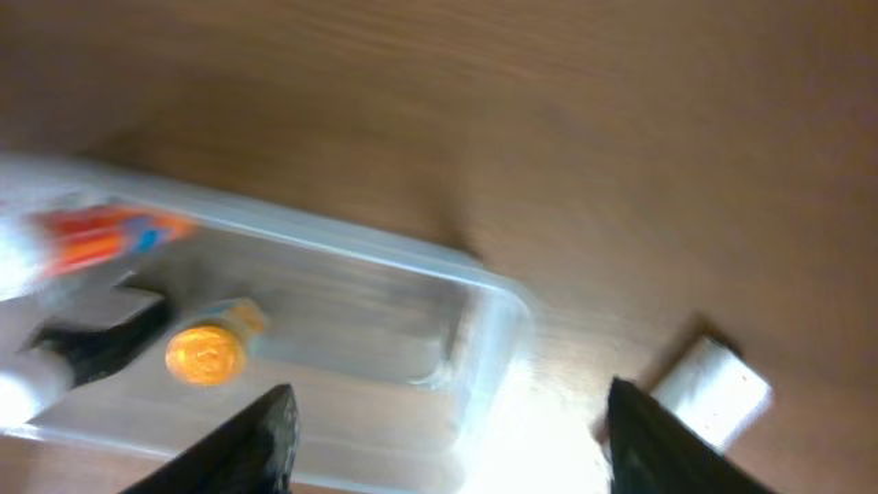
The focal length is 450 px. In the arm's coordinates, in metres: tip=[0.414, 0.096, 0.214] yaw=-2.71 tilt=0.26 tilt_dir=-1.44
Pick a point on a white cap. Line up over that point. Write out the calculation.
White cap: at (34, 371)
Going straight down, the gripper lands at: (412, 237)
Offset right in the image ≈ -0.180 m
Offset up in the image ≈ -0.046 m
Image right, in the arm's axes = (cos(yaw), sin(yaw)) = (cos(-2.71), sin(-2.71)) = (-0.908, -0.418)
Image up, in the arm's axes = (-sin(yaw), cos(yaw)) = (0.418, -0.908)
Move = offset right · image right + offset up · image up = -0.180 · (-0.908, -0.418) + (-0.046) · (0.418, -0.908) = (0.144, 0.117) m
New position = tip + move = (0.414, 0.096) + (0.144, 0.117) = (0.558, 0.213) m
Distance to move = √(0.144² + 0.117²) = 0.186 m
Lined up before the move (within 0.02 m)? 0.186 ≥ 0.02, so no
